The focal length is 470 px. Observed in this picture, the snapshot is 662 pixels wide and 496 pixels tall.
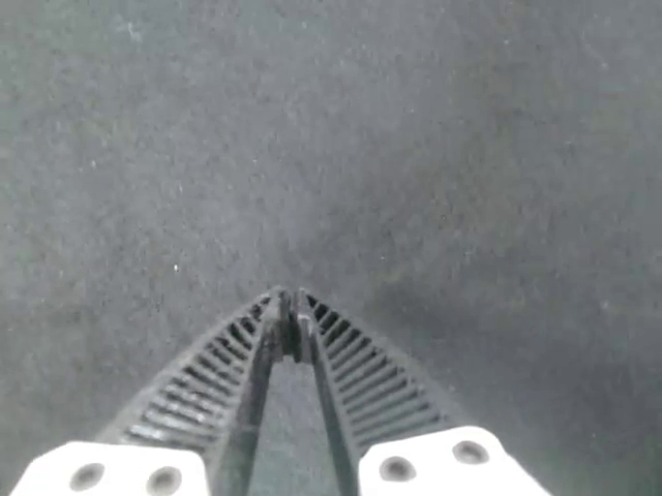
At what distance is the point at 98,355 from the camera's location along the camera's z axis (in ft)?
0.514

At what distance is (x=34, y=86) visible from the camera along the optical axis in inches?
6.56

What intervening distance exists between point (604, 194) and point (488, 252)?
0.039 metres

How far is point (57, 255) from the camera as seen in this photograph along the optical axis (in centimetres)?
16.1

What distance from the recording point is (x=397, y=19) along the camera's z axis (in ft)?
0.510

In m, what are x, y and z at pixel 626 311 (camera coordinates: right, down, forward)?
(0.090, 0.021, 0.142)

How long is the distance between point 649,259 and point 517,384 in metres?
0.055

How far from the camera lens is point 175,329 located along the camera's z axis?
0.155 meters

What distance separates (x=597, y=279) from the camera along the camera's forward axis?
0.143m

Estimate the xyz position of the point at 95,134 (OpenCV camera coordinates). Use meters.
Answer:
(-0.079, -0.037, 0.163)

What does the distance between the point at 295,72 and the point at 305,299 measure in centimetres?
7.9

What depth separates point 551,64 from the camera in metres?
0.150

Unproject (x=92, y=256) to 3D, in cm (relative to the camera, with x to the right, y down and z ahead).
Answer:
(-7.9, 0.5, 16.0)

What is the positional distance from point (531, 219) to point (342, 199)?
59 millimetres

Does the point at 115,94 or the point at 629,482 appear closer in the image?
the point at 629,482

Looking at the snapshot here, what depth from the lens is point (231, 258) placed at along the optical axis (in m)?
0.155

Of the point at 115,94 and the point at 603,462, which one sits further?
the point at 115,94

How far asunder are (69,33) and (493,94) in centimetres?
14.7

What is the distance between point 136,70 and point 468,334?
0.141 m

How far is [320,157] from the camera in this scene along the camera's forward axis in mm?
154
